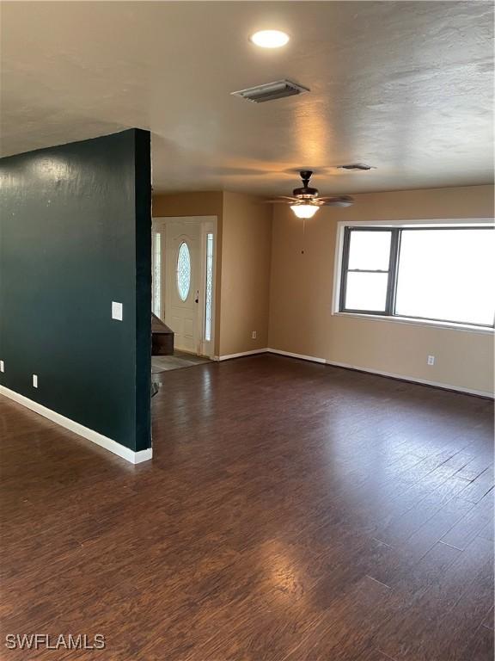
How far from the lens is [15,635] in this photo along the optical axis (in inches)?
77.9

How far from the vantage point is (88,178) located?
3.73 metres

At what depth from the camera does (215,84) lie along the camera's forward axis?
2.40 m

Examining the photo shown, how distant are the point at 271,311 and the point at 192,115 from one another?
4962mm

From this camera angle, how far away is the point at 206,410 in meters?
4.95

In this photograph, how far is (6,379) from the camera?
5074mm

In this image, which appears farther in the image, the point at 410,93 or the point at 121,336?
the point at 121,336

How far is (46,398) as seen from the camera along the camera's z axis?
4.50 metres

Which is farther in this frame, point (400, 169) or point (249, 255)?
point (249, 255)

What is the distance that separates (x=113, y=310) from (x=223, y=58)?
6.90 ft

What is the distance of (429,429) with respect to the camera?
15.1ft

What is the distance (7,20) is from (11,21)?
0.01 m

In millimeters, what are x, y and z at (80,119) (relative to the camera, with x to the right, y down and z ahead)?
(-1102, -1390, 3098)

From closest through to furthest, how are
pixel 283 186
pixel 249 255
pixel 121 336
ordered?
pixel 121 336 → pixel 283 186 → pixel 249 255

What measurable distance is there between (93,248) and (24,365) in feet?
5.66

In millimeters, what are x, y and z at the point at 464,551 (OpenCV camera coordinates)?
(1234, 1254, 2674)

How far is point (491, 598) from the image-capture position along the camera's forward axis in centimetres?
231

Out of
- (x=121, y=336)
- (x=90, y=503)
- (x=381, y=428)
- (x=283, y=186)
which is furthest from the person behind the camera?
(x=283, y=186)

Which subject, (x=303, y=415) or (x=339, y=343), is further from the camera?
(x=339, y=343)

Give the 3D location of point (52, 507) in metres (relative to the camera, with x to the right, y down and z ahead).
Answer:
(-1.24, 1.12, 2.98)

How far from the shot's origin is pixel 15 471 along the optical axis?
344 cm

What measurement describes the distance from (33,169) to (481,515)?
4553 millimetres

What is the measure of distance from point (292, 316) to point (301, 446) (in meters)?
3.63
